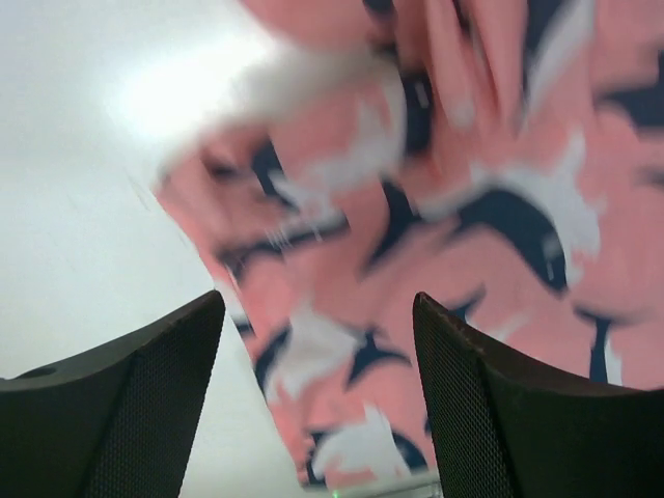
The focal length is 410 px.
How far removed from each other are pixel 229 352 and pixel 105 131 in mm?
162

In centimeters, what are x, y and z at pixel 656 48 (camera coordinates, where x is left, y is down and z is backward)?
(-16.5, -10.0, -20.1)

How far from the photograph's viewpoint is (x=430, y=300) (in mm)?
134

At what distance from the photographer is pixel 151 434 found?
92 millimetres

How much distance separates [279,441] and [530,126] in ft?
0.97

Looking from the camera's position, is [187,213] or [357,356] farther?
[357,356]

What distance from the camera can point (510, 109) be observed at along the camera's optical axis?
0.683 ft

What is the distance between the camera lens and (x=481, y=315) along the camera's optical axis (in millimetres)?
280

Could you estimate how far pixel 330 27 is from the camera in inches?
7.74

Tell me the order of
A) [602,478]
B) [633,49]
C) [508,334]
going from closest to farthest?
1. [602,478]
2. [633,49]
3. [508,334]

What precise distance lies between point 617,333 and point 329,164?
24.9 cm

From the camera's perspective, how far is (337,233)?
0.25m

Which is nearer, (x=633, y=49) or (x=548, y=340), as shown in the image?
(x=633, y=49)

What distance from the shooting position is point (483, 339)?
98mm

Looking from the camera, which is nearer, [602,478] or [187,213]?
[602,478]

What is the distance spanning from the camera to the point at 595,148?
224 mm

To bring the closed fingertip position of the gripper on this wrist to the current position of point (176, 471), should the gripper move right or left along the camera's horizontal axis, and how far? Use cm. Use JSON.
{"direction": "left", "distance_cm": 3.5}

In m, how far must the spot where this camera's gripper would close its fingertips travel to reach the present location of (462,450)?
0.07

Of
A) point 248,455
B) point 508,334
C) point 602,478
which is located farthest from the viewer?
point 248,455

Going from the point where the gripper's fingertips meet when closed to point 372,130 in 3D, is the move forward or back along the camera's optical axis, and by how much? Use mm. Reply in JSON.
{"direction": "forward", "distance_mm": 68}

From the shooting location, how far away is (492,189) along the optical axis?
0.23 m

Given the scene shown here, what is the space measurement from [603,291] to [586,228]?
6.0 centimetres

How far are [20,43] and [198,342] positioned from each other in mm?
183

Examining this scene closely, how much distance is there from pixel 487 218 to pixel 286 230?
12.0cm

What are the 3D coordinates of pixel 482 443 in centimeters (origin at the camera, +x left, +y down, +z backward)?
(-3.1, 3.9, -7.9)

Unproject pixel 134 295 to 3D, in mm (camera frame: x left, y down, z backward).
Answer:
(128, 31, -261)

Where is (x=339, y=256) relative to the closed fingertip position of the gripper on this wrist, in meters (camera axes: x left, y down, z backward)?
(-0.012, -0.011, -0.104)
